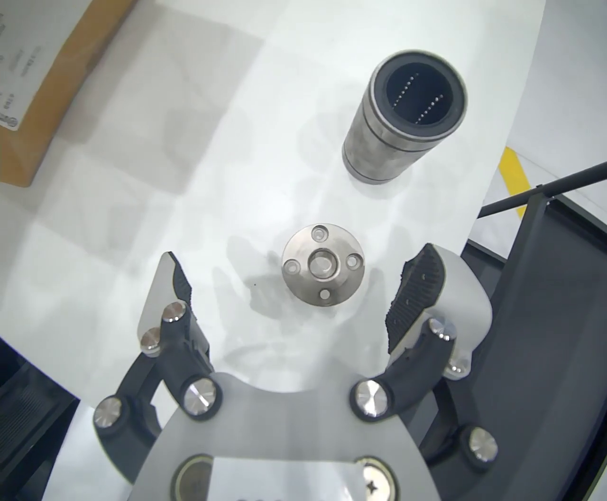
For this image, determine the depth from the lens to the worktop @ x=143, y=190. 7.2 inches
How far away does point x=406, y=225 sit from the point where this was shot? 7.0 inches
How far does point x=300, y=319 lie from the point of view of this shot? 6.9 inches
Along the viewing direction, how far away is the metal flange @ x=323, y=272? 6.2 inches
